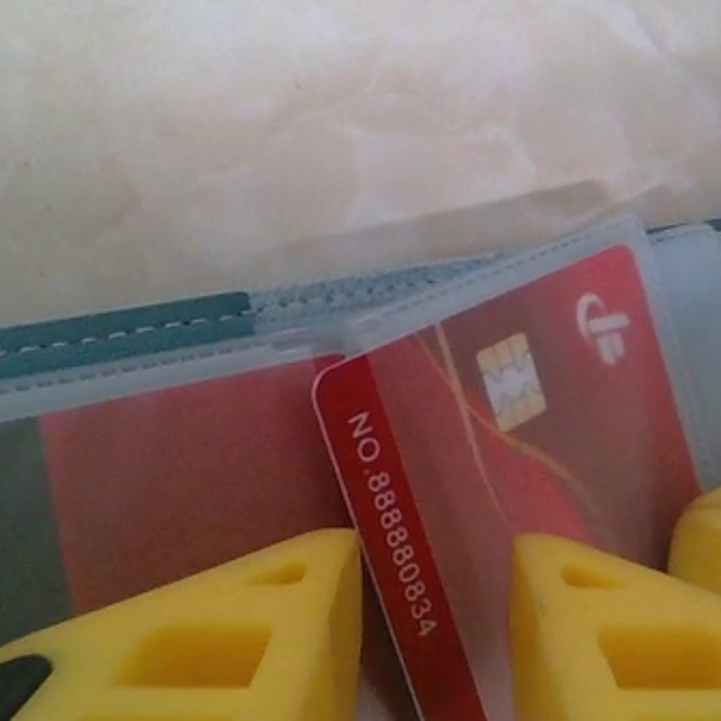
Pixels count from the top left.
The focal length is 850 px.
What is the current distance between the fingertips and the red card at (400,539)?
0.6 centimetres
